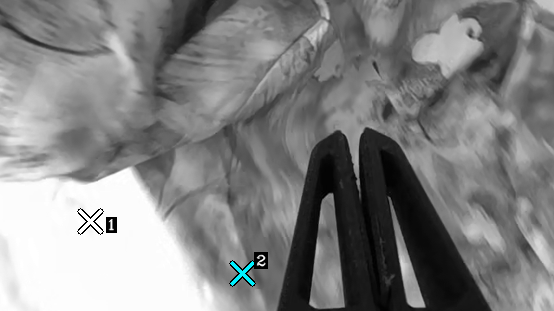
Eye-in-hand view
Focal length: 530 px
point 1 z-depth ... 46.0 cm
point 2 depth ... 44.2 cm
